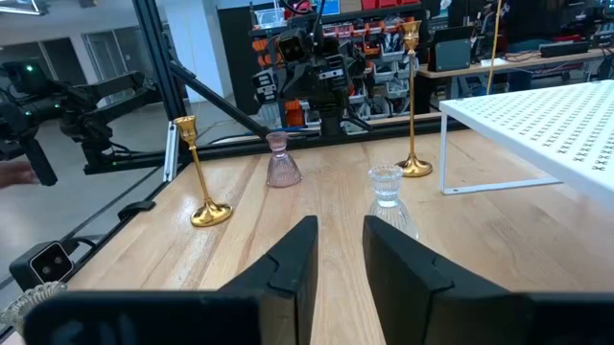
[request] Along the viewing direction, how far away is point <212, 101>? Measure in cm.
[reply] 70.3 cm.
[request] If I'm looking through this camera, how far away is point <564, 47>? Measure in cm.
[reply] 211.5 cm.
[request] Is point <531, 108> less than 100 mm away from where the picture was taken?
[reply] No.
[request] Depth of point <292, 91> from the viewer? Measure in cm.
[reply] 51.3 cm.
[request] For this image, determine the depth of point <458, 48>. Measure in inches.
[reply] 81.1 in.
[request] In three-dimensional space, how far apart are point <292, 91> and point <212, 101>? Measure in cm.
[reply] 27.1 cm.
